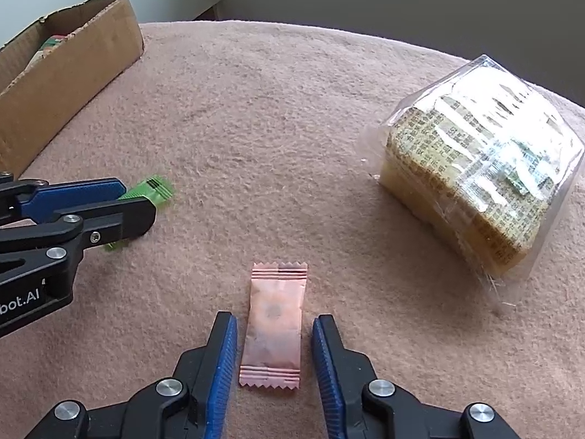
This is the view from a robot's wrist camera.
A box must be placed so both the pink snack packet seen at (273, 331) and the green packet seen at (152, 189) are to its left in the image. Which one should it sit just beside, the green packet seen at (152, 189) or the pink snack packet seen at (273, 331)? The pink snack packet
A point one quarter of the way from the pink snack packet seen at (273, 331) toward the green packet seen at (152, 189) lies on which side of the pink snack packet seen at (273, 331), left or right? Left
Viewed in portrait after an anticlockwise quarter-turn, does the box seen at (48, 93) lie toward the top or bottom? Bottom
